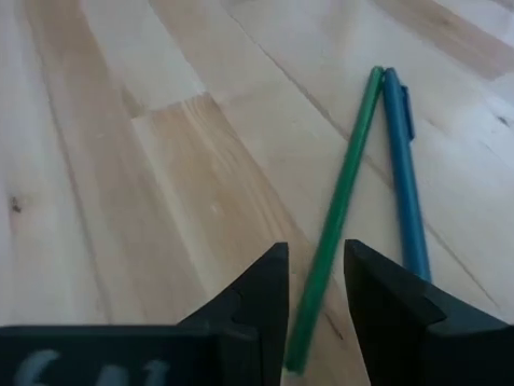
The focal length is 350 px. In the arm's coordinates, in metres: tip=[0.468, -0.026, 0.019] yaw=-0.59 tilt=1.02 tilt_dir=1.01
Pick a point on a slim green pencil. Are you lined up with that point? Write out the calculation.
Slim green pencil: at (323, 260)
Spot straight below the gripper: (314, 284)
Error right in the image ≈ 0.003 m
Error up in the image ≈ 0.009 m
Image right, in the arm's axes = (cos(yaw), sin(yaw)) = (cos(-0.59), sin(-0.59)) = (0.831, -0.556)
Image up, in the arm's axes = (-sin(yaw), cos(yaw)) = (0.556, 0.831)
Move = error right · image right + error up · image up = 0.003 · (0.831, -0.556) + 0.009 · (0.556, 0.831) = (0.007, 0.006) m
Target = tip + move = (0.468, -0.026) + (0.007, 0.006) = (0.475, -0.020) m
Distance to move = √(0.007² + 0.006²) = 0.009 m
Lined up (within 0.02 m)? 0.009 < 0.02, so yes
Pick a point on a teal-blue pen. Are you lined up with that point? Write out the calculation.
Teal-blue pen: at (398, 106)
Spot straight below the gripper: (314, 284)
Error right in the image ≈ 0.047 m
Error up in the image ≈ 0.092 m
Image right, in the arm's axes = (cos(yaw), sin(yaw)) = (cos(-0.59), sin(-0.59)) = (0.831, -0.556)
Image up, in the arm's axes = (-sin(yaw), cos(yaw)) = (0.556, 0.831)
Move = error right · image right + error up · image up = 0.047 · (0.831, -0.556) + 0.092 · (0.556, 0.831) = (0.090, 0.050) m
Target = tip + move = (0.468, -0.026) + (0.090, 0.050) = (0.558, 0.024) m
Distance to move = √(0.090² + 0.050²) = 0.103 m
Lined up (within 0.02 m)? 0.103 ≥ 0.02, so no
